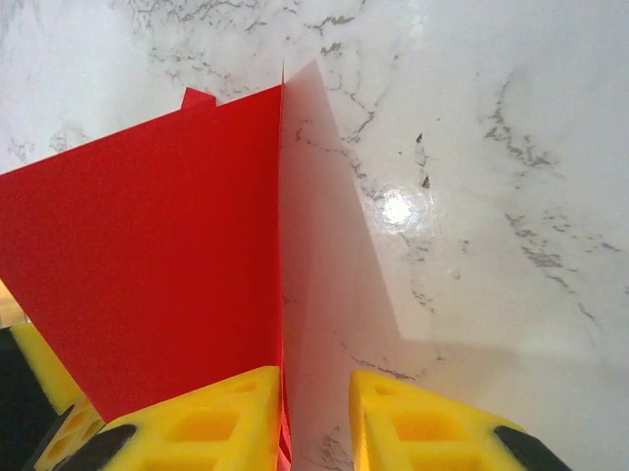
> Estimate the distance from the camera to the red paper @ (x=148, y=276).
12.6 cm
> Estimate the distance from the camera to the spot at pixel (x=507, y=353).
8.0 cm
> Estimate the distance from the camera to the spot at pixel (x=156, y=285).
12.6 cm
> Estimate the distance from the camera to the spot at pixel (x=410, y=249).
9.3 cm
> Estimate the distance from the camera to the spot at pixel (x=37, y=416).
12.8 cm
